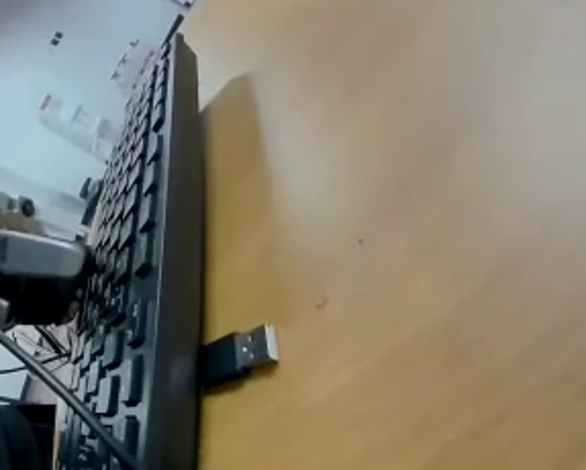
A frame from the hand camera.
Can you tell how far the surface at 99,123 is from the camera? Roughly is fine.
Roughly 310 centimeters from the viewpoint.
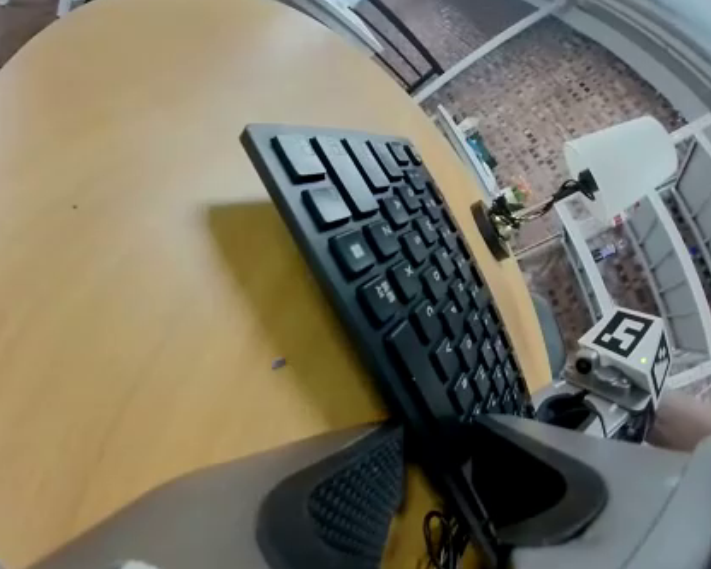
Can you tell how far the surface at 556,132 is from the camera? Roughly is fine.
Roughly 161 centimeters from the viewpoint.
